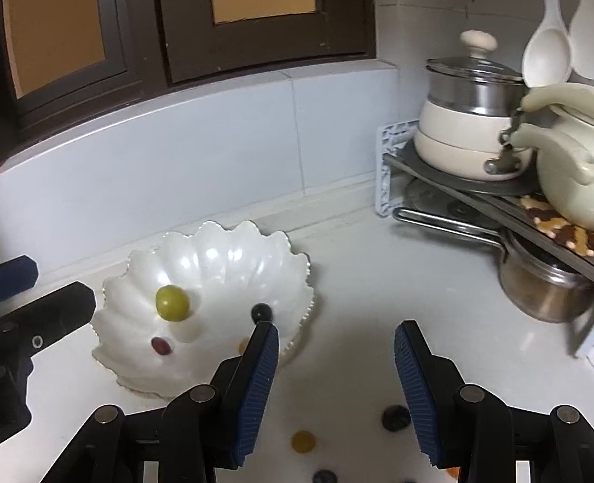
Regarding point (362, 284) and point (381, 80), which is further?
point (381, 80)

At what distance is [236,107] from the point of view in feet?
1.46

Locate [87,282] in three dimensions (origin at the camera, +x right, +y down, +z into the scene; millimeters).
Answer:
(-350, 67, 481)

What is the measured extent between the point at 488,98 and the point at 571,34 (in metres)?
0.14

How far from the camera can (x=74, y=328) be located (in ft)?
0.38

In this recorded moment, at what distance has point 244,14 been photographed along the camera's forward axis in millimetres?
438

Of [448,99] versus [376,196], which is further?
[376,196]

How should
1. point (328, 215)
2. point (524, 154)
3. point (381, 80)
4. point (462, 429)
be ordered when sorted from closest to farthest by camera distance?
1. point (462, 429)
2. point (524, 154)
3. point (381, 80)
4. point (328, 215)

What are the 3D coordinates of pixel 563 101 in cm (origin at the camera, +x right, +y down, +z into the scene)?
(26.9, -14.7, 24.4)

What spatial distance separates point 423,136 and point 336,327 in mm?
277

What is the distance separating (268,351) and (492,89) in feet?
1.28

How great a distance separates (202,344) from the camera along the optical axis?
15.37 inches

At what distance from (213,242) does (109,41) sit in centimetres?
39.5

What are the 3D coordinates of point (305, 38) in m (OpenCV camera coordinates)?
(0.005, -0.330, 0.478)

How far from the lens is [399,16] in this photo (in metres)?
0.44

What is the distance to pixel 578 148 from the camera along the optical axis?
8.23 inches

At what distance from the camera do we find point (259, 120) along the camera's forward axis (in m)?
0.47

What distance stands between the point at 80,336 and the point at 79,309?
404mm

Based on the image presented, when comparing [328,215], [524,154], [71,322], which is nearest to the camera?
[71,322]

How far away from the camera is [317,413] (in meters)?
0.31

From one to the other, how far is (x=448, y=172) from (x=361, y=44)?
293 millimetres

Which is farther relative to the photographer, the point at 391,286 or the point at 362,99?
the point at 362,99

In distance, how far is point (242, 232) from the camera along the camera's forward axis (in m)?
0.48
